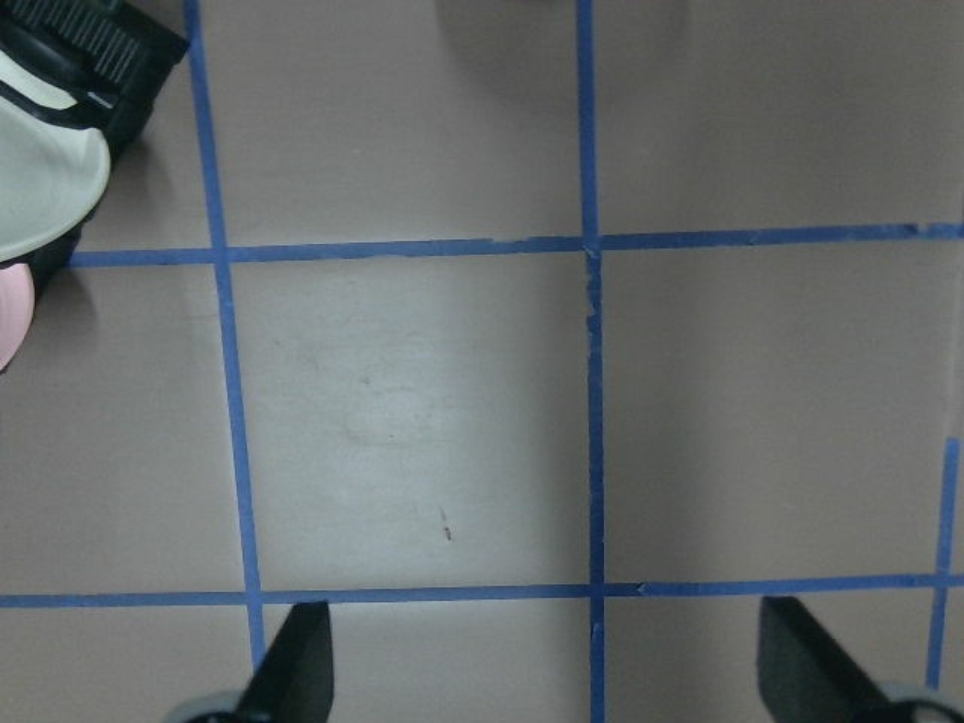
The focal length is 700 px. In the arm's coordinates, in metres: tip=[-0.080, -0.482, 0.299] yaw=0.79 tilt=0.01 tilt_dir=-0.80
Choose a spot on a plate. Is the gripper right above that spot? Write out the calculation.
Plate: pixel (21, 300)
Where the gripper would land: (508, 391)
Offset right in the image ≈ -0.290 m
Offset up in the image ≈ 0.068 m
Image right, in the arm's axes = (cos(yaw), sin(yaw)) = (cos(0.79), sin(0.79)) = (0.704, 0.710)
Image up, in the arm's axes = (-sin(yaw), cos(yaw)) = (-0.710, 0.704)
Move = offset right × image right + offset up × image up = -0.290 × (0.704, 0.710) + 0.068 × (-0.710, 0.704) = (-0.252, -0.158) m
New position = tip + move = (-0.080, -0.482) + (-0.252, -0.158) = (-0.332, -0.640) m
Distance to move = √((-0.252)² + (-0.158)²) = 0.297 m
Lined up (within 0.02 m)? 0.297 ≥ 0.02, so no
